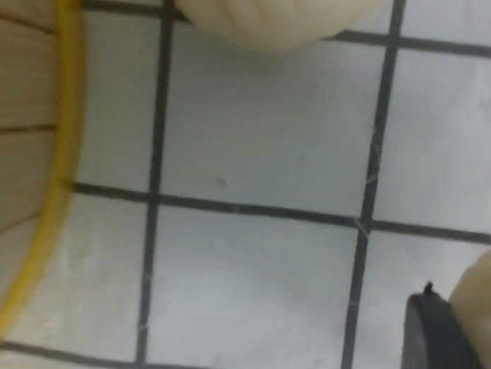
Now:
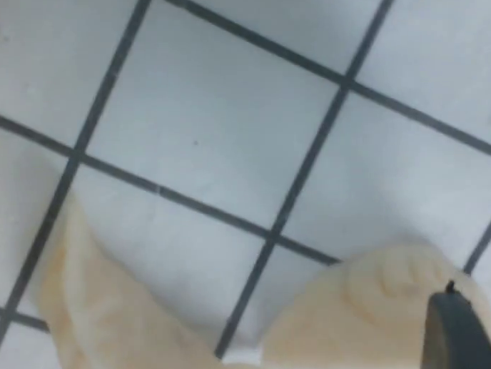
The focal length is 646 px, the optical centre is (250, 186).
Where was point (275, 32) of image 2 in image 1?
out of view
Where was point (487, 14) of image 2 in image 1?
out of view
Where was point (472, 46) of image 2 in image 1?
out of view
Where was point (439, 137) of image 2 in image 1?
out of view
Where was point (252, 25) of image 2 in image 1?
out of view
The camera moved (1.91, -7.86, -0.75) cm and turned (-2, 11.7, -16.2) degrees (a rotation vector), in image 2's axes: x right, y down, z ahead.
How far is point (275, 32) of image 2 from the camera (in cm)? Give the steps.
Same point in image 1: out of view, so can't triangulate
Depth by eye ~ 14.4 cm
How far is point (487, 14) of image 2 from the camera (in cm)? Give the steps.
Same point in image 1: out of view, so can't triangulate
Depth by eye ~ 14.9 cm
